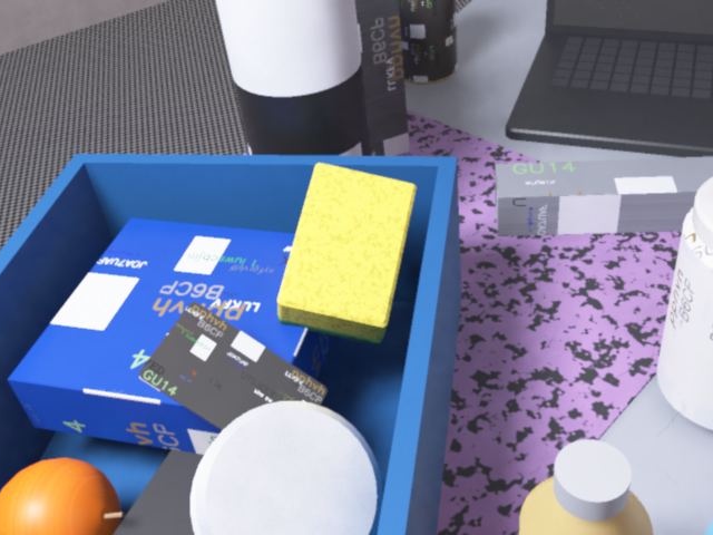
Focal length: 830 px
[request] Of the two, the sponge located at [347, 254] and the laptop located at [705, 80], which one is farther back?
[reply] the laptop
[request] Could you check if the box located at [602, 194] is closer to the camera than 40 centimetres?
[reply] no
[request] i need the depth for the spot at pixel [608, 51]
Round it. Write numbers in words.
[reply] eighty-five centimetres
[request] Length of the straight line joining the box located at [602, 194] and the sponge located at [347, 254]? Round it. Write numbers in words.
[reply] twenty-five centimetres
[request] Farther one, the spot at pixel [150, 405] or the spot at pixel [236, 41]?
[reply] the spot at pixel [236, 41]
[request] How far off is the spot at pixel [89, 264] from the laptop located at [705, 80]? Round it. Write numbers in words.
[reply] fifty-nine centimetres
